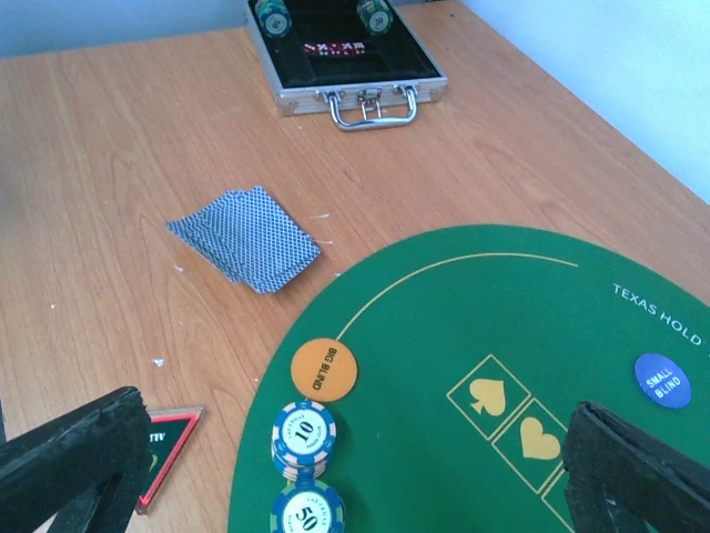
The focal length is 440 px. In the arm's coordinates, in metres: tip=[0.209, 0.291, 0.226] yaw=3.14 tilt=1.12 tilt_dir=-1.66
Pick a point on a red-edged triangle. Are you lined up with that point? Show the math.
Red-edged triangle: at (171, 426)
Going straight down, the gripper lands at: (309, 512)
Offset right in the image ~ -0.092 m
Offset up in the image ~ 0.052 m
Image right, in the arm's axes = (cos(yaw), sin(yaw)) = (cos(3.14), sin(3.14)) = (-1.000, 0.002)
Image up, in the arm's axes = (-sin(yaw), cos(yaw)) = (-0.002, -1.000)
Move = offset right * image right + offset up * image up = -0.092 * (-1.000, 0.002) + 0.052 * (-0.002, -1.000) = (0.092, -0.052) m
Target = tip + move = (0.209, 0.291) + (0.092, -0.052) = (0.301, 0.239) m
Length of the move = sqrt(0.092**2 + (-0.052)**2) = 0.106 m
Lined up (within 0.02 m)? 0.106 >= 0.02, so no
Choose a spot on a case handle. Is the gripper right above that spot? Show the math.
Case handle: at (334, 99)
Going straight down, the gripper lands at: (309, 512)
Offset right in the image ~ 0.003 m
Offset up in the image ~ 0.399 m
Image right, in the arm's axes = (cos(yaw), sin(yaw)) = (cos(3.14), sin(3.14)) = (-1.000, 0.002)
Image up, in the arm's axes = (-sin(yaw), cos(yaw)) = (-0.002, -1.000)
Move = offset right * image right + offset up * image up = 0.003 * (-1.000, 0.002) + 0.399 * (-0.002, -1.000) = (-0.004, -0.399) m
Target = tip + move = (0.209, 0.291) + (-0.004, -0.399) = (0.205, -0.108) m
Length of the move = sqrt((-0.004)**2 + (-0.399)**2) = 0.399 m
Lined up (within 0.02 m)? 0.399 >= 0.02, so no
